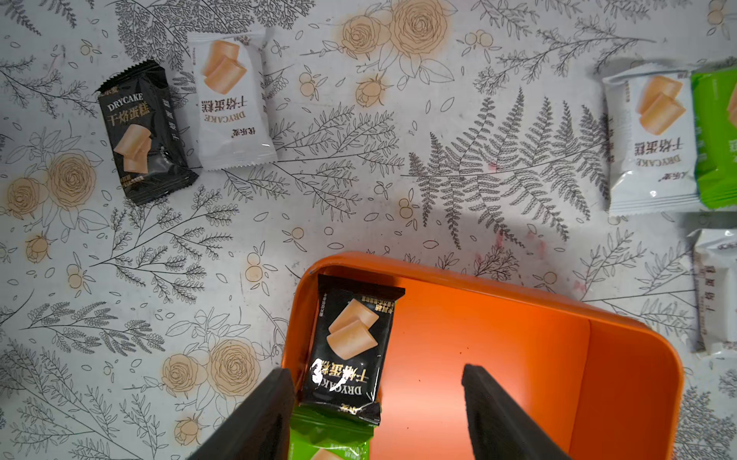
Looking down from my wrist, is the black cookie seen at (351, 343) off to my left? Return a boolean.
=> true
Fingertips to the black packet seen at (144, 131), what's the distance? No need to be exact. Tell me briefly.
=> Looks like 21 centimeters.
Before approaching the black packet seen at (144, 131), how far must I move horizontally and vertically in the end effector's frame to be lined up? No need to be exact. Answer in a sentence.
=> The gripper should go 16 centimeters to the left and 7 centimeters up.
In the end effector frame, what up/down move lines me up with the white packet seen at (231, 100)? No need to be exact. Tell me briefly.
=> Around 8 centimeters up, I think.
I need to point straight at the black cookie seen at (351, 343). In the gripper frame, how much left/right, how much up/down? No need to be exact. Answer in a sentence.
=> To line the gripper up with the black cookie seen at (351, 343) in its own frame, it should move 1 centimeter to the left and 3 centimeters down.
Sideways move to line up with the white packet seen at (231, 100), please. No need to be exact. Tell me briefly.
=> Something like 10 centimeters to the left.
